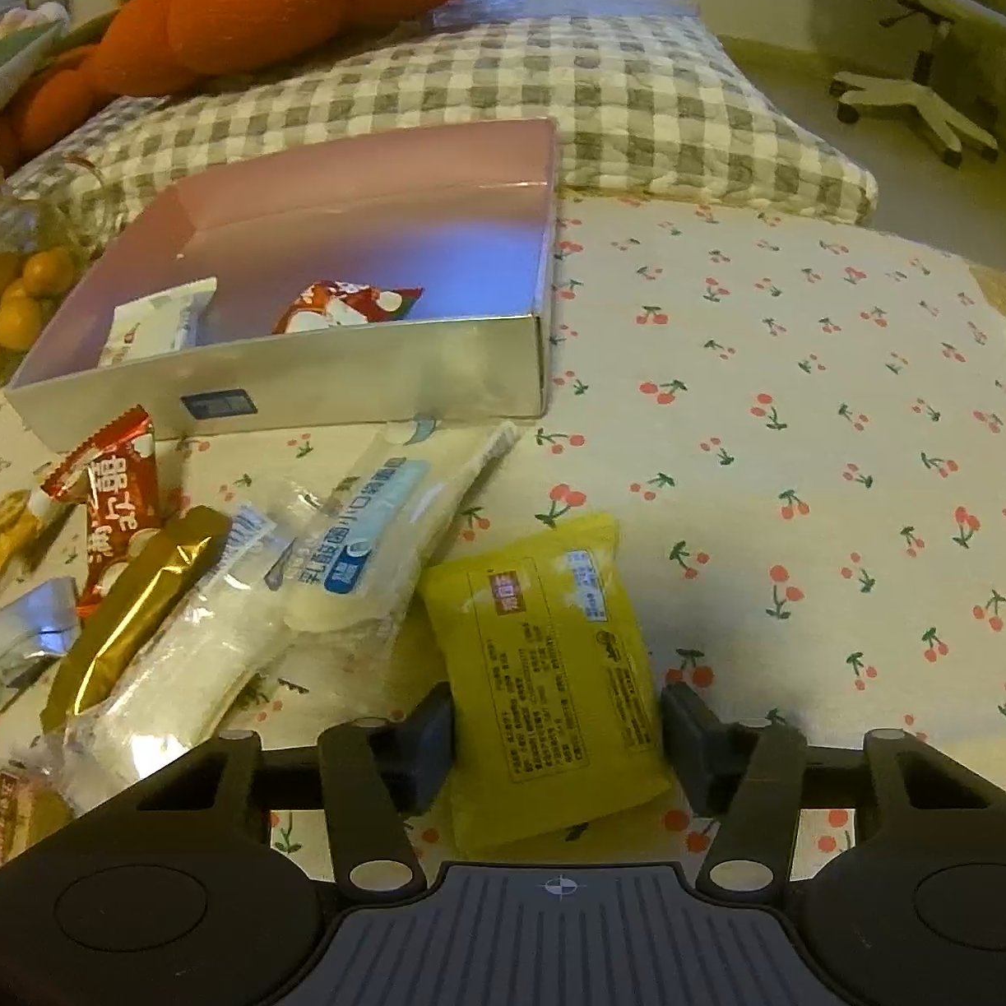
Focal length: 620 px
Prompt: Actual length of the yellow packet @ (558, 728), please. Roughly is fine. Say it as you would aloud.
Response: Seven centimetres.

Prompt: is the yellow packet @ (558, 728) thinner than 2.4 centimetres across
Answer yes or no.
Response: No.

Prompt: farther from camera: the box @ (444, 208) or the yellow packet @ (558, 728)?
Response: The box.

